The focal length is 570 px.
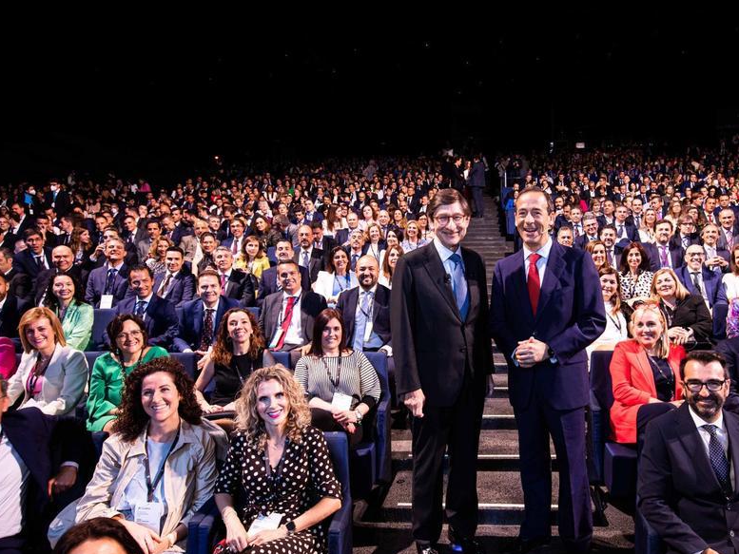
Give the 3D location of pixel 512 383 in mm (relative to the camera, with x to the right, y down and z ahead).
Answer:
(533, 396, 2052)

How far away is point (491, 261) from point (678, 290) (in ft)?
11.2

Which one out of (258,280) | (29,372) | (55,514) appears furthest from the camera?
(258,280)

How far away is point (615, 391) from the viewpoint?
2412 mm

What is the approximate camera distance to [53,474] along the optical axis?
2.40 metres

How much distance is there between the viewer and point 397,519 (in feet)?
8.49

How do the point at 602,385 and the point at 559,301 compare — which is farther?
the point at 602,385

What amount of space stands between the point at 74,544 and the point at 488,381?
1429mm

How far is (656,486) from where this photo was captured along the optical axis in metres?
1.73

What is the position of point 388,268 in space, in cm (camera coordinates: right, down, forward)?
(16, -6, 433)

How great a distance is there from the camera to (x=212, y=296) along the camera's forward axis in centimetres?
386

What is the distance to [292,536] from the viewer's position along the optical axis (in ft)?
6.19

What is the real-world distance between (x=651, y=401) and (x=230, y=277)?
338 centimetres

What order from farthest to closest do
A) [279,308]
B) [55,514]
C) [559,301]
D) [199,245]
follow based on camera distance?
[199,245] > [279,308] > [55,514] > [559,301]

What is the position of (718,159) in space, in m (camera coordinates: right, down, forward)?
(7.12, -2.42, 10.84)

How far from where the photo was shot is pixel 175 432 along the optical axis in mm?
2195

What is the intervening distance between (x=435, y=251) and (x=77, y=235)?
17.8 feet

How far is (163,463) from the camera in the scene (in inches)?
84.4

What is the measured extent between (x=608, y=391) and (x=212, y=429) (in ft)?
5.65

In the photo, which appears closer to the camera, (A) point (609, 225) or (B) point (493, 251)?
(A) point (609, 225)

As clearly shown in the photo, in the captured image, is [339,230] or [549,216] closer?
[549,216]

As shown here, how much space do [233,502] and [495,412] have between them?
5.87ft

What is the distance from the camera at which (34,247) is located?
5656 mm
